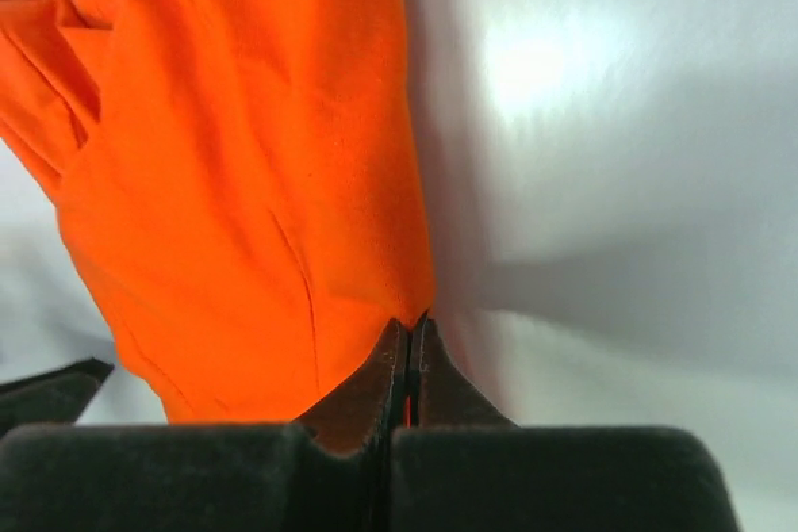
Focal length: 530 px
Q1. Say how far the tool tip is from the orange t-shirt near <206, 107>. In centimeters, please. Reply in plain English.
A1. The orange t-shirt near <206, 107> sits 10.2 centimeters from the gripper's fingertips.

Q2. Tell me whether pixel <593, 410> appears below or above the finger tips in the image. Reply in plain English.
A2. Pixel <593, 410> appears below the finger tips in the image.

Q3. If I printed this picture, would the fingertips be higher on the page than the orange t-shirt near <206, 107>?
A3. No.

